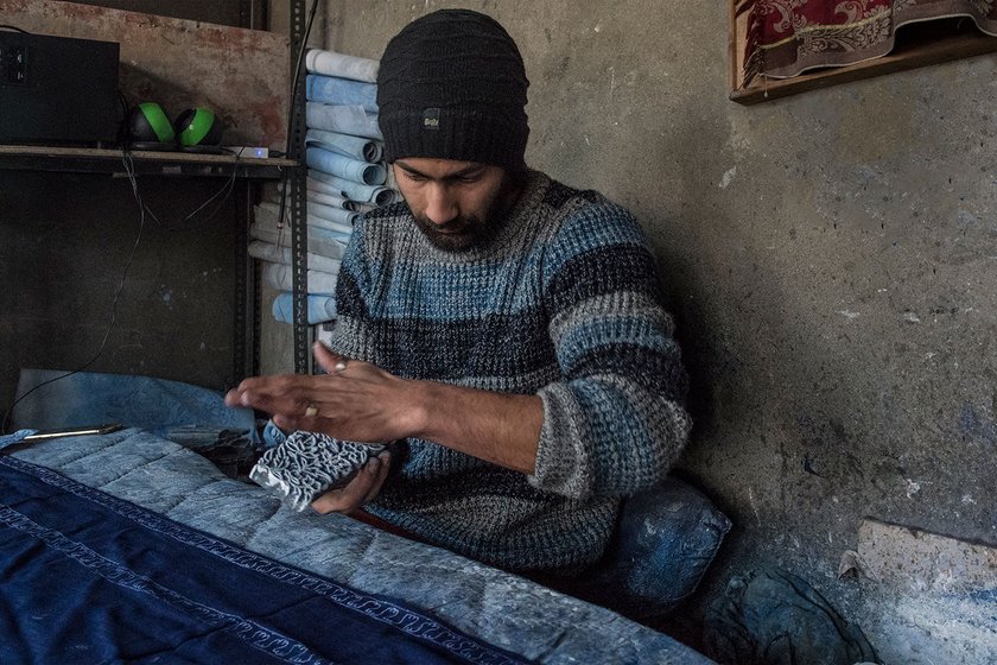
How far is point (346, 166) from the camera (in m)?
3.04
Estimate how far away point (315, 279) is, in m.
3.65
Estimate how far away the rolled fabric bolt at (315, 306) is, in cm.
334.6
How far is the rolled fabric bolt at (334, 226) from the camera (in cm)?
322.8
